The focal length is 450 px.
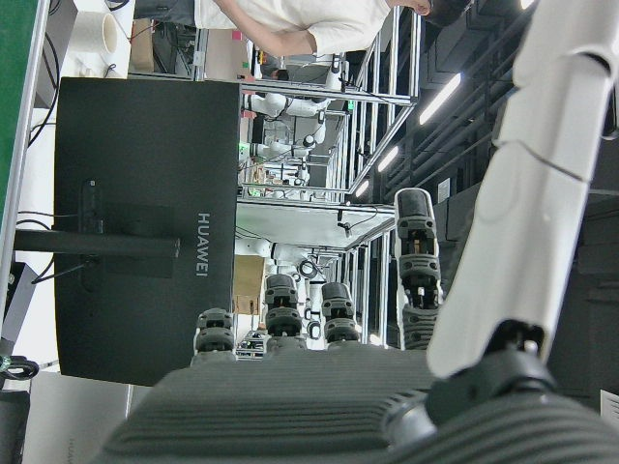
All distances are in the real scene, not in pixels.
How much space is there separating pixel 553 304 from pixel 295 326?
0.504ft

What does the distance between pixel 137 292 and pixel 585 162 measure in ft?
2.521

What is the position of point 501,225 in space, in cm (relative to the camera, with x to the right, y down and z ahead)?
(4.0, -0.2, 9.5)

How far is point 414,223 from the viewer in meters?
0.207

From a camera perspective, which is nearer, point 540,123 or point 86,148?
point 540,123

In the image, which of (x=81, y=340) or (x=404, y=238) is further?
(x=81, y=340)

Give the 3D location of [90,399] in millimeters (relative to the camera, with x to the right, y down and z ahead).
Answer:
(-422, 315, 857)

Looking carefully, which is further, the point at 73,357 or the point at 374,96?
the point at 374,96

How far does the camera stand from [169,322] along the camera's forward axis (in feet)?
2.517

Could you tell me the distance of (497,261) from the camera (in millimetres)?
94

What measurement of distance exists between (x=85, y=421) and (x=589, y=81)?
3.237ft

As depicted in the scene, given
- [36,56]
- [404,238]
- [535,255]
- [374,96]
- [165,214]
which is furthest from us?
[374,96]

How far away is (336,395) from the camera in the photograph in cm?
9.7

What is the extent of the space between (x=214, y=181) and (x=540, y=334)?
2.258 feet

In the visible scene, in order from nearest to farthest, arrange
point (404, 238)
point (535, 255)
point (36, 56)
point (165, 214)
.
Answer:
point (535, 255) → point (404, 238) → point (36, 56) → point (165, 214)

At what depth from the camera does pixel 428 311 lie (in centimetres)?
18.8

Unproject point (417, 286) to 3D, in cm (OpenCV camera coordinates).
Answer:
(4.7, 2.3, 19.9)

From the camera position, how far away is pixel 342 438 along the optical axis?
3.47 inches

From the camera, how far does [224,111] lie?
728 mm

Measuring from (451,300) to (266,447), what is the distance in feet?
0.164

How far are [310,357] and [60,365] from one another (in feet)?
2.817

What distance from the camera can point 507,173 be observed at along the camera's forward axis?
0.320 ft

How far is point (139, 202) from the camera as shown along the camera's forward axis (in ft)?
2.460
